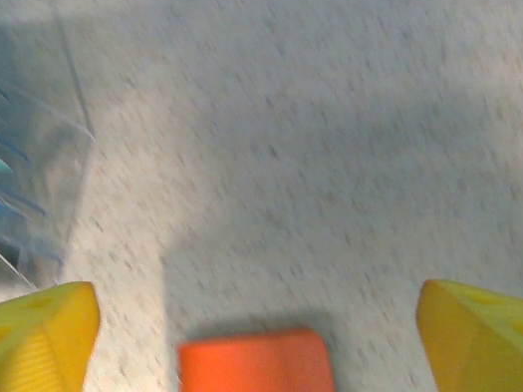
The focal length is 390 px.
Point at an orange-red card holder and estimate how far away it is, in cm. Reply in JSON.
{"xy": [255, 364], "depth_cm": 17.3}
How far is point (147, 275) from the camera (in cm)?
21.7
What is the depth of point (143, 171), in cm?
23.9
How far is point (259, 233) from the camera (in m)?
0.21
